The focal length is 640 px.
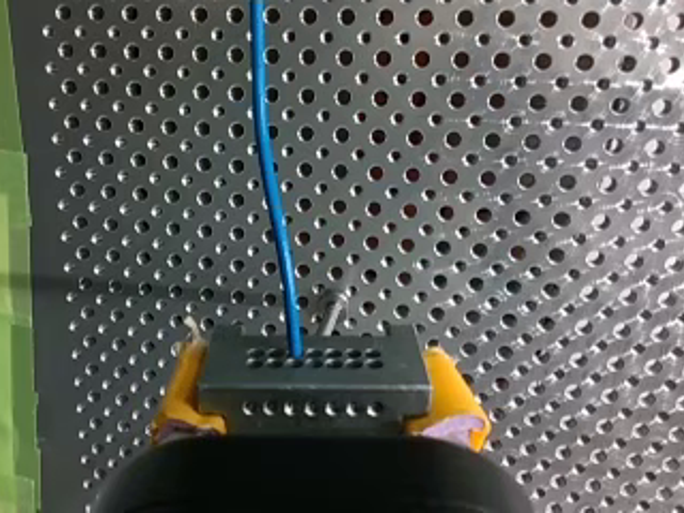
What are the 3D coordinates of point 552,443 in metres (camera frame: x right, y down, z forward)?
(0.125, 0.111, 0.389)

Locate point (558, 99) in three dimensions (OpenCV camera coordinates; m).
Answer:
(0.110, -0.080, 0.338)

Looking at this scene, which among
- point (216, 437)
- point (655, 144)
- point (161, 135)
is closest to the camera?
point (216, 437)

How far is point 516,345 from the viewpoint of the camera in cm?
37.6

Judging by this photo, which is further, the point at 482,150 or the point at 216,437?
the point at 482,150

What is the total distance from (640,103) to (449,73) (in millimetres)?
95

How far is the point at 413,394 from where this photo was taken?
110 mm

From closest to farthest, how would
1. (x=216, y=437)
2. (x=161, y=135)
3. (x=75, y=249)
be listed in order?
(x=216, y=437), (x=161, y=135), (x=75, y=249)

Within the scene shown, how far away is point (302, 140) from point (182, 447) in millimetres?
295

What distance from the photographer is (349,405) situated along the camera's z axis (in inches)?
4.33

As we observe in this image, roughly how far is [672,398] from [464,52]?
22.4 cm

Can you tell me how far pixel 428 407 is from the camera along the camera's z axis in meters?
0.11

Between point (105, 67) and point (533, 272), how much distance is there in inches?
10.51

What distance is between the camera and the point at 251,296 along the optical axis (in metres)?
0.39

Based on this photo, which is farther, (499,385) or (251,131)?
(499,385)

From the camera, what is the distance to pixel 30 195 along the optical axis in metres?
0.39

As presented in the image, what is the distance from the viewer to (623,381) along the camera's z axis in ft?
1.23

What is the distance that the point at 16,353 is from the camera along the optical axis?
1.384 ft

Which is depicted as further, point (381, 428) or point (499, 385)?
point (499, 385)

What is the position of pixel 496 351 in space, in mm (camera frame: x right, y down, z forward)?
(90, 55, 378)

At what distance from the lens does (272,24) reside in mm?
346

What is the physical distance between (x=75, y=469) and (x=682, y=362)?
15.45 inches

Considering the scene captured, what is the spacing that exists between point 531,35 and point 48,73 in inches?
10.49
